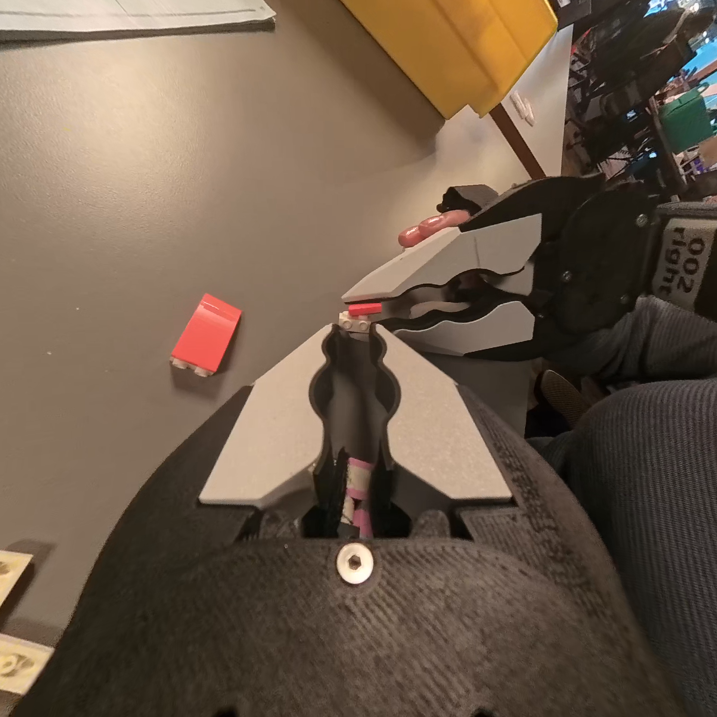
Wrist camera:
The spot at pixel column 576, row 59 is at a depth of 397.9 cm.
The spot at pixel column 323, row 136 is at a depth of 19.6 cm.
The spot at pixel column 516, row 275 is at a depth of 16.5 cm.
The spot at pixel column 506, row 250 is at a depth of 14.7 cm.
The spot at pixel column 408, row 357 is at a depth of 10.9 cm.
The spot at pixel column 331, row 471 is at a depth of 13.2 cm.
